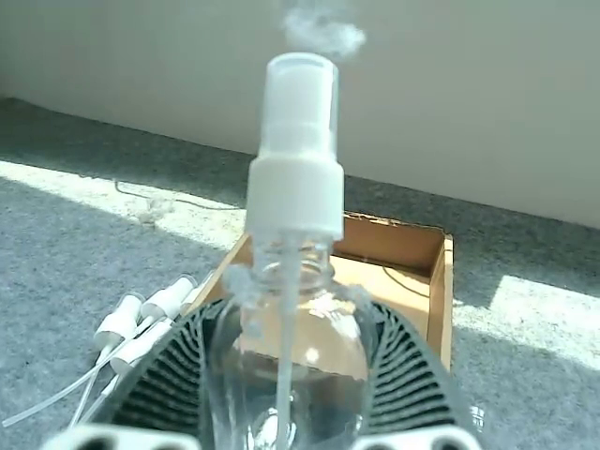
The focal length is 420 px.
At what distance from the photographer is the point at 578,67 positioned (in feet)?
1.20

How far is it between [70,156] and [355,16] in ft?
1.20

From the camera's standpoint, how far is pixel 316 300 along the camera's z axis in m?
0.10

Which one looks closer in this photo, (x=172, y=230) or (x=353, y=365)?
(x=353, y=365)

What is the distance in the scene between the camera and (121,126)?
590mm

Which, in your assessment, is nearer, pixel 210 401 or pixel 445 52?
pixel 210 401

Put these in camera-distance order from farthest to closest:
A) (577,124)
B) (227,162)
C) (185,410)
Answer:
(227,162)
(577,124)
(185,410)

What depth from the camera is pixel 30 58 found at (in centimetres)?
59.6

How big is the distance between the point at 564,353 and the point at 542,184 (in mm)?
195

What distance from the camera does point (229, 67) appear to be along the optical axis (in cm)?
49.0

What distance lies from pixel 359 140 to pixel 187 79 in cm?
22.7

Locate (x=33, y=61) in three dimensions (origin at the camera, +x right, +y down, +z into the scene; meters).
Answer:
(-0.392, -0.233, 0.597)

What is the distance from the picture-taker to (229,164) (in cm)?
50.9

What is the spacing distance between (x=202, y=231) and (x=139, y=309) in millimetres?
114

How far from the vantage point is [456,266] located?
365mm

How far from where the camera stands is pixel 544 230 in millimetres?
419

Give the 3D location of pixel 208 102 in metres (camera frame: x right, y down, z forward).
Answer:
(-0.126, -0.152, 0.523)

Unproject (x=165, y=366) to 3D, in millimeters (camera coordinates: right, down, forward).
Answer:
(-31, 30, 91)

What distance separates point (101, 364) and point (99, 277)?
0.323 ft

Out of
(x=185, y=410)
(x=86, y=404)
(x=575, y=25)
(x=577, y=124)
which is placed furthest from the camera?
(x=577, y=124)

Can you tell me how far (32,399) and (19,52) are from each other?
55.6cm

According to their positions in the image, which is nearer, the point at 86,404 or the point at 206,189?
the point at 86,404

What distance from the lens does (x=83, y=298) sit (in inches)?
12.43
